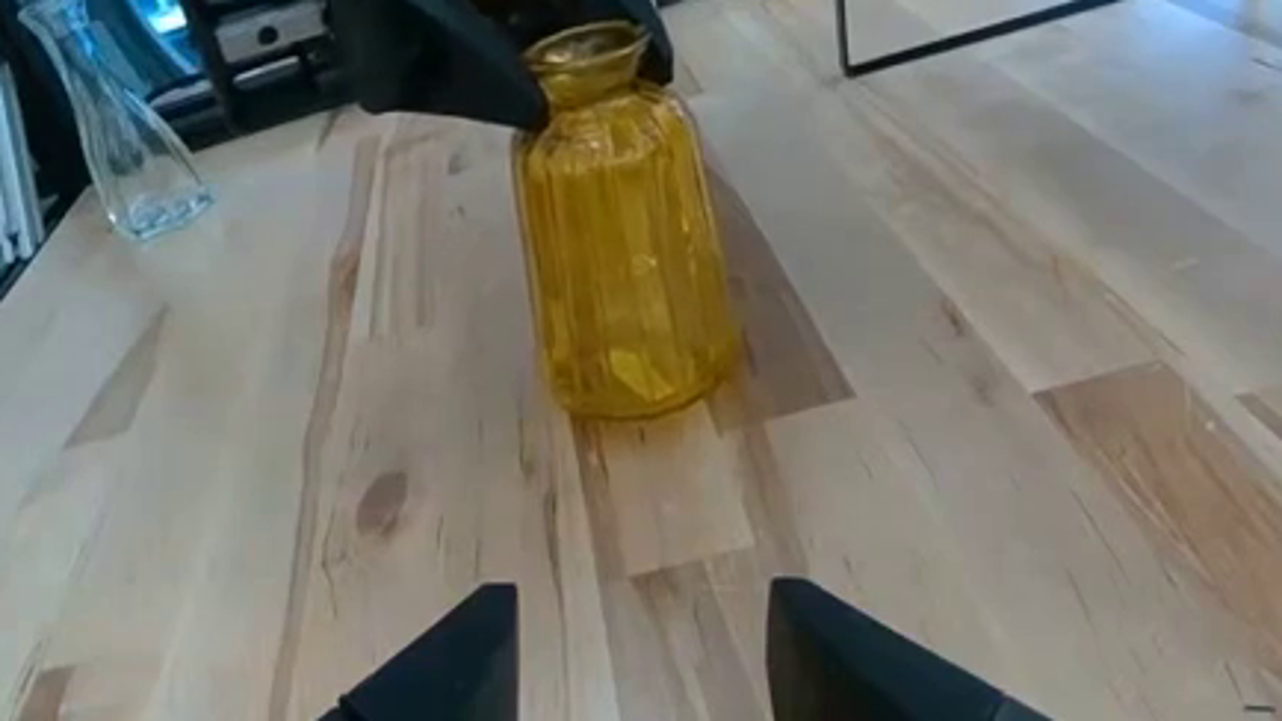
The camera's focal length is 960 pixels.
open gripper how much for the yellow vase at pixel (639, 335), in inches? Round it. 2 inches.
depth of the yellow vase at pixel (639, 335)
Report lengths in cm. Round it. 29 centimeters.
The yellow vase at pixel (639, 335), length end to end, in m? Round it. 0.11 meters.
